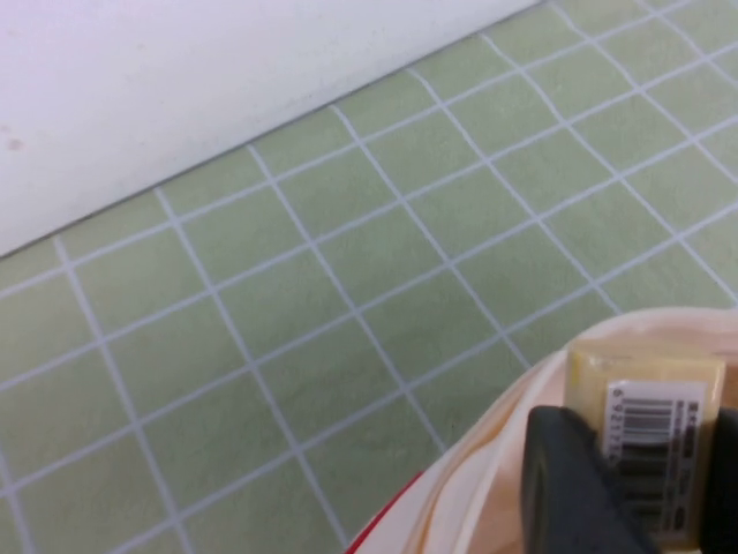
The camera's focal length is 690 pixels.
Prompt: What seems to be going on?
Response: Moving a small item at a round container

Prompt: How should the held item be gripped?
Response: Grip it firmly by its sides so it doesn't slip.

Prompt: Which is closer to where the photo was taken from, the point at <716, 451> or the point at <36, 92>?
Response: the point at <716, 451>

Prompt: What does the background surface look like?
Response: Green tiles with pale grid lines

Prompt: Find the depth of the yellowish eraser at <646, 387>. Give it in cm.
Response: 10.5 cm

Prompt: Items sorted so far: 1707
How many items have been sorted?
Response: 1707 items

